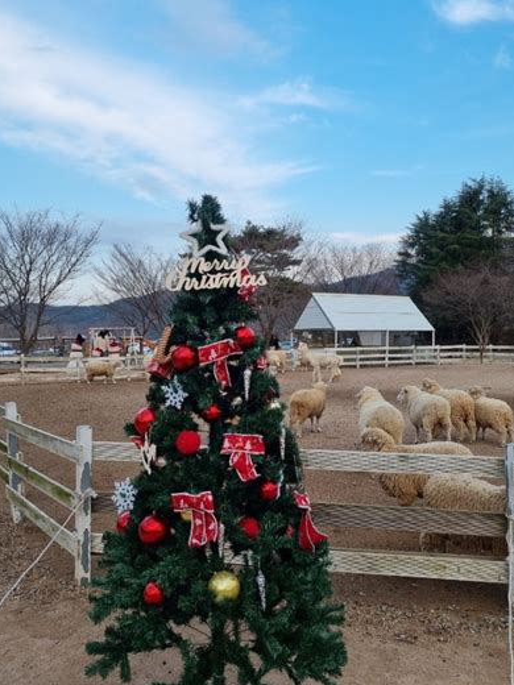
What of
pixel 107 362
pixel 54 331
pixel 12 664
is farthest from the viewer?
pixel 54 331

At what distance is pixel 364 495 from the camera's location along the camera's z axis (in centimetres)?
722

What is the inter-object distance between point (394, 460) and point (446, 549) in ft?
3.81

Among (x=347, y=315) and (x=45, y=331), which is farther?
(x=45, y=331)

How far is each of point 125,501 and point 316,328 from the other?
3316 centimetres

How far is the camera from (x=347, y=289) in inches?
2087

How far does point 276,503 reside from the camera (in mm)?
2975

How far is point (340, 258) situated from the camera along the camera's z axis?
52.3 m

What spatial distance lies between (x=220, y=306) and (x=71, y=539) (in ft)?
9.59

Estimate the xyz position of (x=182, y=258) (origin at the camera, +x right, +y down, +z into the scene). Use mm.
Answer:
(-386, -435, 3028)

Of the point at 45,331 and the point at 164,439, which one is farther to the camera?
the point at 45,331

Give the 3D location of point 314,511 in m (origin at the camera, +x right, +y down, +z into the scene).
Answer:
(0.41, 1.23, 4.28)

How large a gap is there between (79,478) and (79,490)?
9 centimetres

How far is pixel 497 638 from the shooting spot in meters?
4.00

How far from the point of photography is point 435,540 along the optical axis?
5028mm

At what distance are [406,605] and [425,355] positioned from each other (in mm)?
29644

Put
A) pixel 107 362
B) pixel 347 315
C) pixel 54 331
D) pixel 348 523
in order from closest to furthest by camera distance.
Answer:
1. pixel 348 523
2. pixel 107 362
3. pixel 347 315
4. pixel 54 331

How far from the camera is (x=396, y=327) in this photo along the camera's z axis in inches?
1446

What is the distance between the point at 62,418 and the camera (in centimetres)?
1363

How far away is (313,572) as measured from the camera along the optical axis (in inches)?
114

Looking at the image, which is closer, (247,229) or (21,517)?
(21,517)

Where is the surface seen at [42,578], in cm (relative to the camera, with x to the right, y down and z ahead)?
(-182, 200, 497)

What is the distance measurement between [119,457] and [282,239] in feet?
123
